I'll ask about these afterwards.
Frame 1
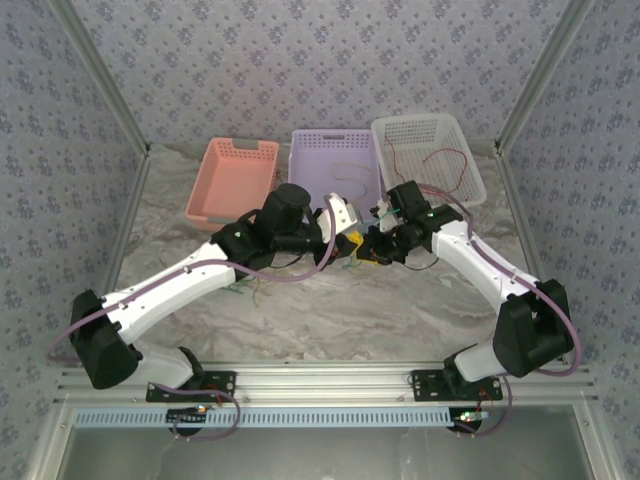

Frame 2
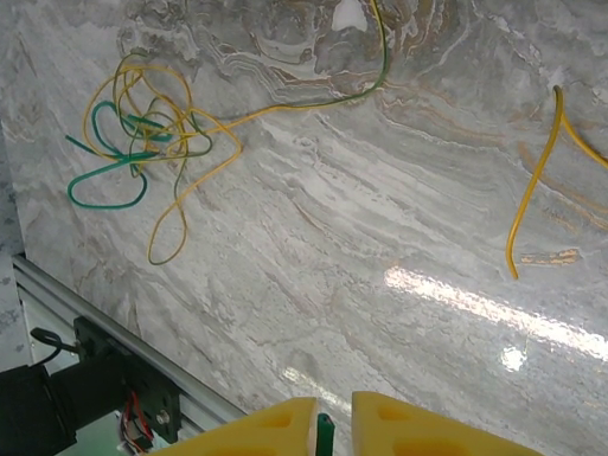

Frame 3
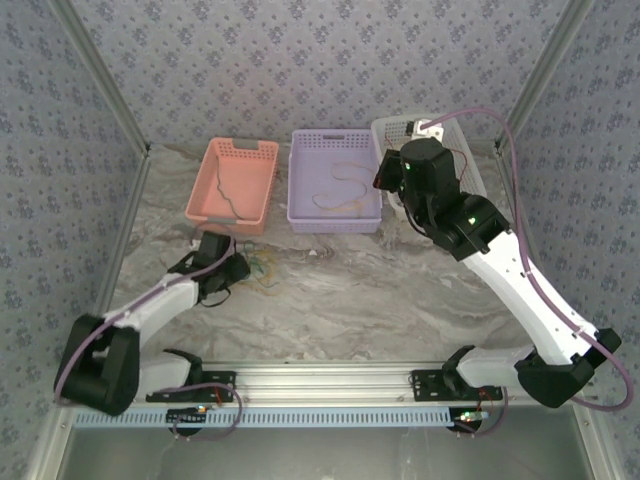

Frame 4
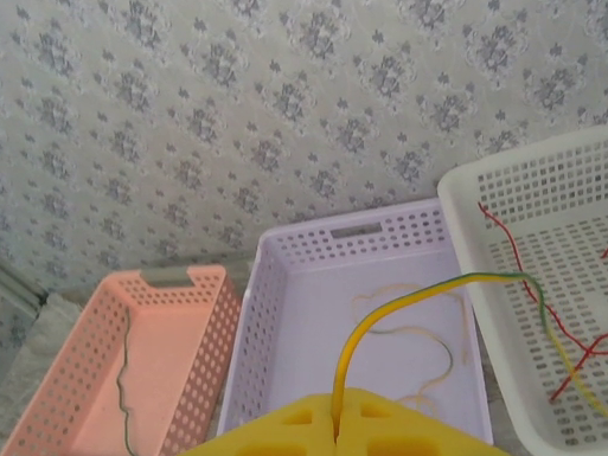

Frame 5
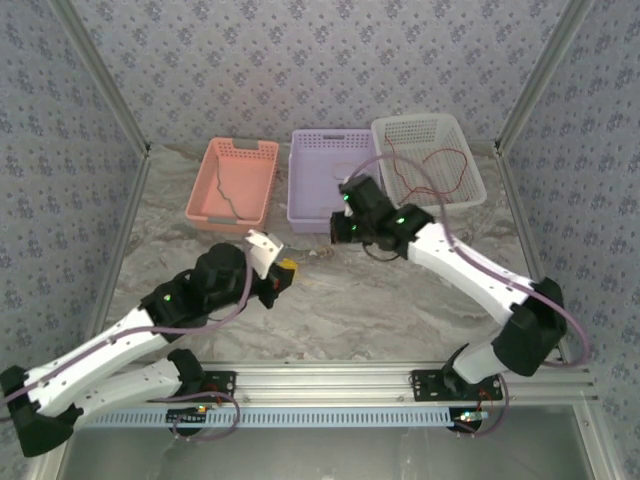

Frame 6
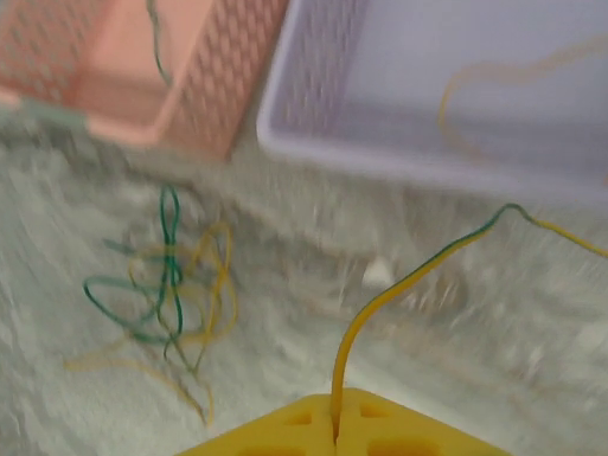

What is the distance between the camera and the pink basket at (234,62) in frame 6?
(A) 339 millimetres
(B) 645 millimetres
(A) 339 millimetres
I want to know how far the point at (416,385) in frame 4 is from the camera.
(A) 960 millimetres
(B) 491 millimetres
(B) 491 millimetres
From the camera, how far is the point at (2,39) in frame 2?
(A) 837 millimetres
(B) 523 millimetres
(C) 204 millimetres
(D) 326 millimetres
(B) 523 millimetres
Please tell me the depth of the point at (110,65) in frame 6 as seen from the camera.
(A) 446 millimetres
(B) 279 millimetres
(A) 446 millimetres
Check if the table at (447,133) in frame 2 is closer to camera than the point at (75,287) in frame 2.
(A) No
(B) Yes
(B) Yes
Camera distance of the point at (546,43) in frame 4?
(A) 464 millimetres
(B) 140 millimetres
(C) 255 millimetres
(A) 464 millimetres
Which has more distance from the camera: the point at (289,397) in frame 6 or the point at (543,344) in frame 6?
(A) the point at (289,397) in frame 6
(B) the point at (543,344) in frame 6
(A) the point at (289,397) in frame 6
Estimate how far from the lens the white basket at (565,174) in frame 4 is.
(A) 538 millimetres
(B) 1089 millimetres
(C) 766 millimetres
(A) 538 millimetres
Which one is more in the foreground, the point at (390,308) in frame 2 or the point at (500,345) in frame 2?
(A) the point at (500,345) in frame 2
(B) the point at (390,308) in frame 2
(A) the point at (500,345) in frame 2
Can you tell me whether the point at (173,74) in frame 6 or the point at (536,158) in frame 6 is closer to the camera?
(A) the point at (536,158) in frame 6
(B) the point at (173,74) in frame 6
(A) the point at (536,158) in frame 6
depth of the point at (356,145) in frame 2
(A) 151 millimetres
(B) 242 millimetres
(B) 242 millimetres
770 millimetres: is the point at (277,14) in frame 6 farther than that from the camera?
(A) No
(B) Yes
(A) No
